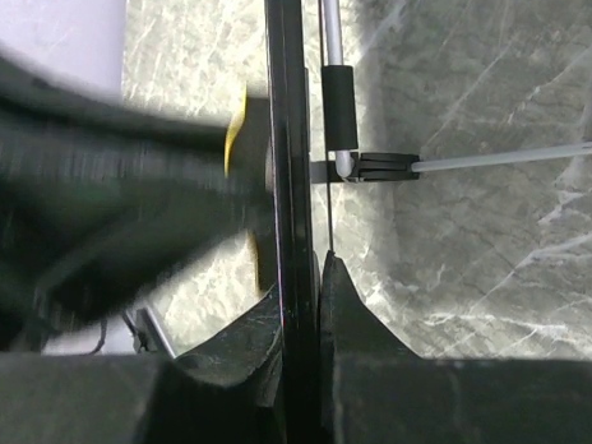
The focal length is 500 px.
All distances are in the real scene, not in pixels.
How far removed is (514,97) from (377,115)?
88 millimetres

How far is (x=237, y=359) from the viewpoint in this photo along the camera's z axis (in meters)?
0.076

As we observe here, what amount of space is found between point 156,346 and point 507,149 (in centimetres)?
53.5

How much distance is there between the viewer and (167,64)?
535 millimetres

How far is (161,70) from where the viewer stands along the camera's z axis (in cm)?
55.2

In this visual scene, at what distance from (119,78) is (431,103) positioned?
22.24 inches

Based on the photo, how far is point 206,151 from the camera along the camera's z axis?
0.472 feet

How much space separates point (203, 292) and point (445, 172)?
34.0cm

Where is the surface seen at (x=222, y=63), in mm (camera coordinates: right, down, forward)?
(-62, -136, 430)

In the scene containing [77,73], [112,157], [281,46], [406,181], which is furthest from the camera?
[77,73]

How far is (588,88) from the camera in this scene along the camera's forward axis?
0.182 meters

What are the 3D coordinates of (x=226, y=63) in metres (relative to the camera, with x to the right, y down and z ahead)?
(-0.058, -0.135, 0.426)

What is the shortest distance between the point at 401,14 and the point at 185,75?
0.965 ft

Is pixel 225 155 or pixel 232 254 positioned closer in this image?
pixel 225 155

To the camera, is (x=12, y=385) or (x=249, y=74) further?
(x=249, y=74)

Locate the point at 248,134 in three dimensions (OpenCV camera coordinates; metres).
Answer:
(-0.013, -0.024, 0.136)

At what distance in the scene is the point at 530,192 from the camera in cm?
20.9

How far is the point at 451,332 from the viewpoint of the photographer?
0.256m

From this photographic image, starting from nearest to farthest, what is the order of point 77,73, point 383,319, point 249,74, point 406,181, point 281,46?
point 281,46
point 406,181
point 383,319
point 249,74
point 77,73

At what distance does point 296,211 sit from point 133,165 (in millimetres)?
73

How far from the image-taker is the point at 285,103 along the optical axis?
0.078 meters

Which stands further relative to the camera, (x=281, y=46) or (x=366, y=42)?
(x=366, y=42)

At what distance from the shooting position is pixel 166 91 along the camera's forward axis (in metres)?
0.548
